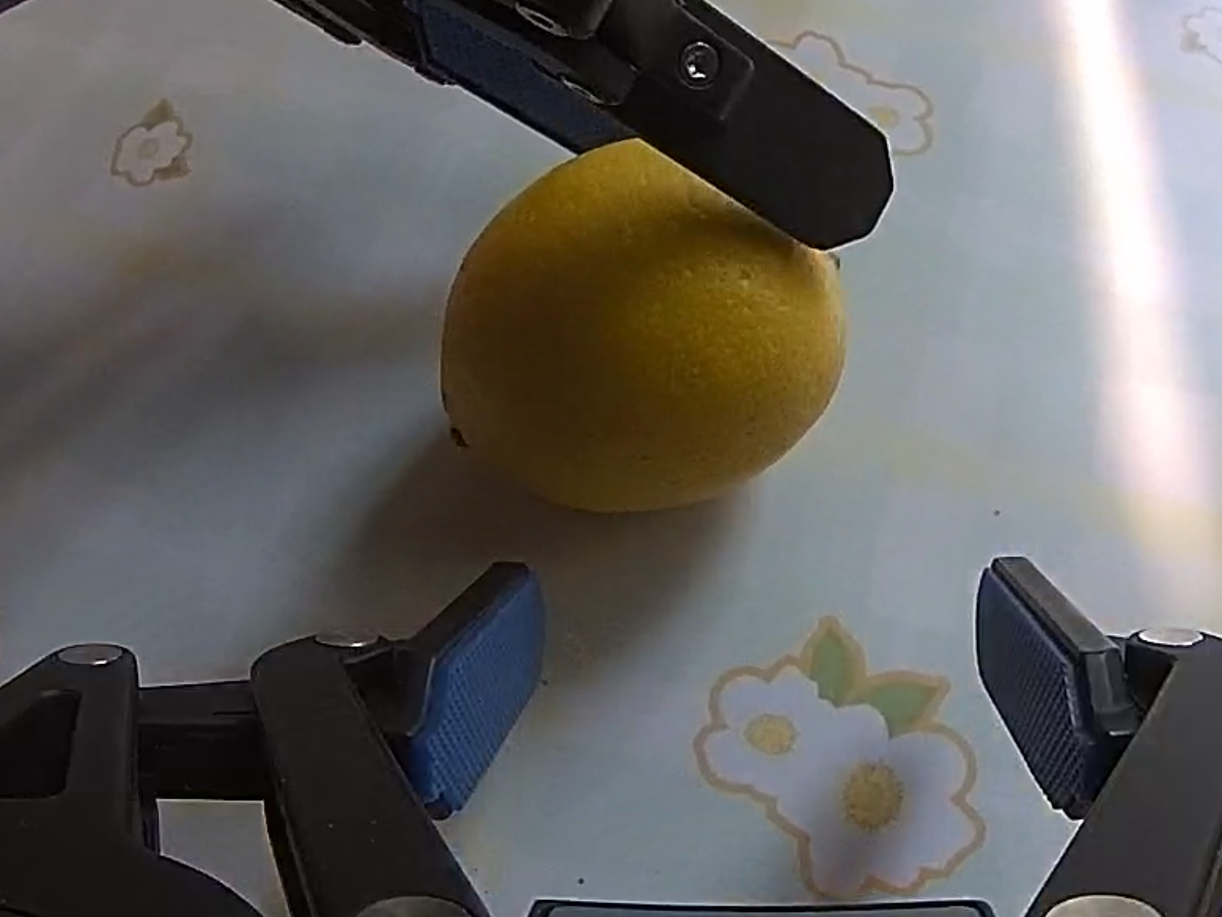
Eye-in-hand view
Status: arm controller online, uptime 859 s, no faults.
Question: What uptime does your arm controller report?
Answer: 859 s

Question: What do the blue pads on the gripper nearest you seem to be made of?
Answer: They look like textured rubber or a similar soft plastic.

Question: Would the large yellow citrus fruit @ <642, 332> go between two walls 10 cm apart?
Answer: Yes.

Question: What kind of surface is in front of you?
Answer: It is a pale, slightly shiny covering printed with white flowers and green leaves.

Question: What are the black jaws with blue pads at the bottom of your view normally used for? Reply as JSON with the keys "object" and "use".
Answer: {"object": "gripper jaws", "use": "grasping and holding objects"}

